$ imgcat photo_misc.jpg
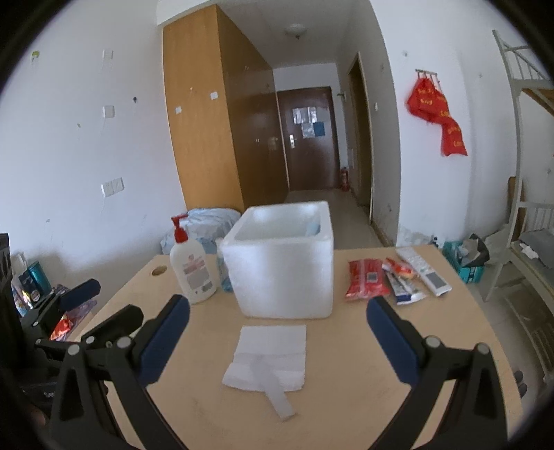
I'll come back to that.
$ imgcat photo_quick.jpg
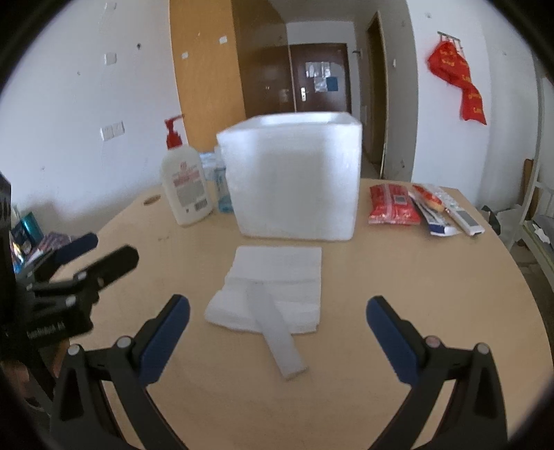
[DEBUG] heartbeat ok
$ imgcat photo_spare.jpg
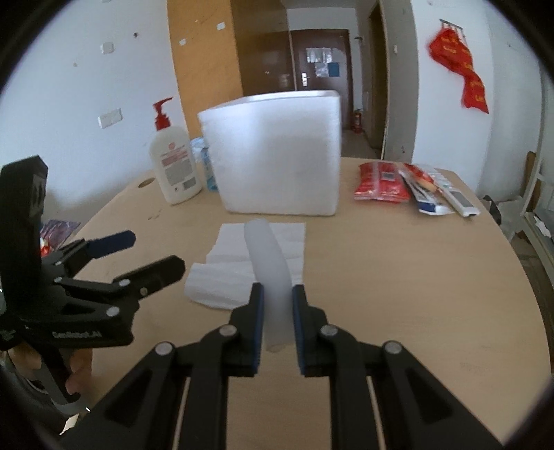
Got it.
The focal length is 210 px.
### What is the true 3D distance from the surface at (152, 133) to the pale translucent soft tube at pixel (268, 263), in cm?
Around 161.8 cm.

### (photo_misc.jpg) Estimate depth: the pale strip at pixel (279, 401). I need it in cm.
22.1 cm or so.

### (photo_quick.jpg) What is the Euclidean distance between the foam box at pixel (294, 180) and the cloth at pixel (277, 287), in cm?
About 12.7 cm.

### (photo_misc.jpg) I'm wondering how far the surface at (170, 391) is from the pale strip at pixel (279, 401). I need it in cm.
My estimate is 17.5 cm.

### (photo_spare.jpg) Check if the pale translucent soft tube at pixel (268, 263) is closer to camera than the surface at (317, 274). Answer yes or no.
yes

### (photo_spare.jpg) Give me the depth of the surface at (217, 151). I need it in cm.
The depth is 25.4 cm.

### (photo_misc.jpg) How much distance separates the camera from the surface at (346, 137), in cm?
Maybe 345.2 cm.

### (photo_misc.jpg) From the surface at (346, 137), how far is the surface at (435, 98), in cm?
I'd say 269.4 cm.

